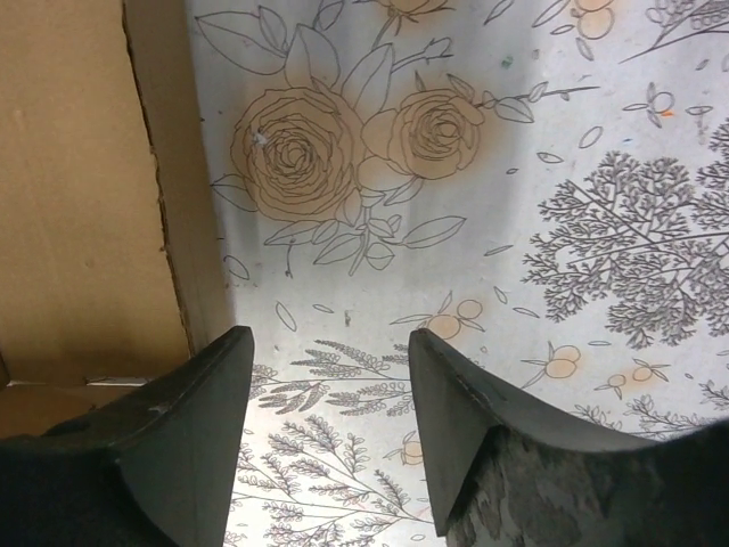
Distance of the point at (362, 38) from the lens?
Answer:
13.4 cm.
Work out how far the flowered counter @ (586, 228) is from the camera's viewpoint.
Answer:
16.1 cm.
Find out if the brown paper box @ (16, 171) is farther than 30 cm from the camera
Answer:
No.
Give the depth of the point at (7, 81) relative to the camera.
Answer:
13.4 cm.
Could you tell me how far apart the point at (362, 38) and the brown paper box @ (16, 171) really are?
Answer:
11.2 cm.
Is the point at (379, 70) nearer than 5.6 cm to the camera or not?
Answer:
No.
